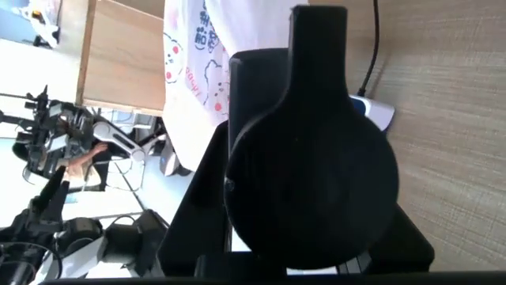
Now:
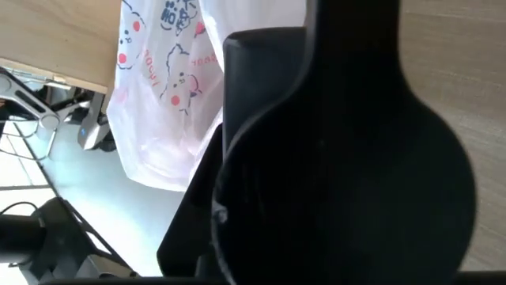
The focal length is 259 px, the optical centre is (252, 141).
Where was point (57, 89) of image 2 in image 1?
[142, 129]
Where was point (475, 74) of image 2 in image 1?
[475, 15]
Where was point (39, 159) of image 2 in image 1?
[134, 190]
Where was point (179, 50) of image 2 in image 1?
[214, 64]
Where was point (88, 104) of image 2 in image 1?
[164, 136]
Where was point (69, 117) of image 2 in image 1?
[152, 150]
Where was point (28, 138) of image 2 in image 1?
[125, 174]
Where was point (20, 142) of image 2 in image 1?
[120, 178]
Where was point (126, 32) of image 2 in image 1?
[168, 55]
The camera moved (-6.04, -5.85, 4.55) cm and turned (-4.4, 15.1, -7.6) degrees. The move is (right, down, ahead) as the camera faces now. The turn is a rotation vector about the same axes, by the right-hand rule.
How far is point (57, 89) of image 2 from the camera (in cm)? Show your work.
Same point in image 1: (142, 129)
Lens distortion: small
Without the rotation = (142, 129) rotated by (4.4, -15.1, 7.6) degrees = (52, 83)
Shift in y = 83 - 89 = -6 px, too small to triangulate
Depth ≈ 221.0 cm
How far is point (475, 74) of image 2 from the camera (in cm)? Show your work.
Same point in image 1: (475, 15)
Lens distortion: small
Without the rotation = (475, 15) rotated by (4.4, -15.1, 7.6) degrees = (394, 36)
Shift in x = 394 - 475 = -81 px
Pixels from centre = 394 - 252 = 142 px
Depth = (focal length × move right - pixels from centre × move ahead) / shift = (259 × (-6.04) - 142 × 4.55) / (-81) = (-1564.36 - 646.1) / (-81) = -2210.46 / (-81) = 27.3 cm
